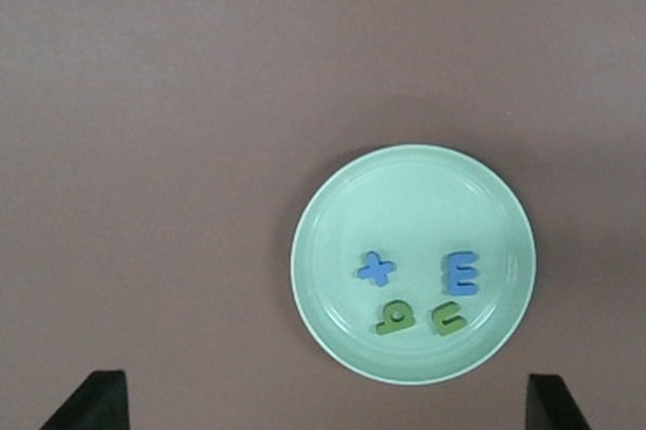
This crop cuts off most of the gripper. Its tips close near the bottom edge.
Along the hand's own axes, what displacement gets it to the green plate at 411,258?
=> It's 0.045 m to the right, 0.059 m down and 0.402 m forward.
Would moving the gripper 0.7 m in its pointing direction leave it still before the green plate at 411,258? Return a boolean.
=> false
